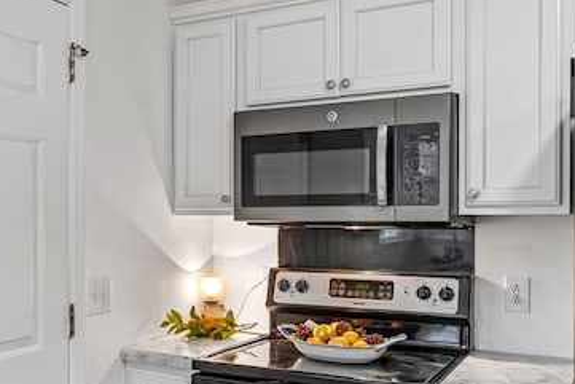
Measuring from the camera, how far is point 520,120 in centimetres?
227

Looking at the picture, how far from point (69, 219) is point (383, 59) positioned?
1181 millimetres

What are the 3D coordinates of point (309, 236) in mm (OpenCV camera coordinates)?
(87, 180, 2834)

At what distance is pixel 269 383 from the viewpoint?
221 cm

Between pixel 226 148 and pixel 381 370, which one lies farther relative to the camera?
pixel 226 148

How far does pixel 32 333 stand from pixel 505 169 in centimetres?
155

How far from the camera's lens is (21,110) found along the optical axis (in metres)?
2.04

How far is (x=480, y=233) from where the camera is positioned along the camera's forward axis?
2.61m

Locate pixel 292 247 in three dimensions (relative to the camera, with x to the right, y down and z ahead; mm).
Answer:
(17, 228, 2870)

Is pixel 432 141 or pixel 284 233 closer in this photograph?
pixel 432 141

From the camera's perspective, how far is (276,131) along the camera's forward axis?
2.53 m

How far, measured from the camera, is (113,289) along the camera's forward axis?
243 cm

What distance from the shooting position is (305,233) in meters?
2.84

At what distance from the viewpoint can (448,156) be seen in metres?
2.28

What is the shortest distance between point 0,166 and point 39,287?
1.30ft

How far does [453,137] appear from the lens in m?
2.30

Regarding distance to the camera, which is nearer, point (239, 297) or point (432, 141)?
point (432, 141)

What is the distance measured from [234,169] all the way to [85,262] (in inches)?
25.9

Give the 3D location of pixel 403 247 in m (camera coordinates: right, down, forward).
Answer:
(0.43, 0.21, 2.67)

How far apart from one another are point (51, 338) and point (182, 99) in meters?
1.09

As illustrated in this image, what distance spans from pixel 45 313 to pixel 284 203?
90cm
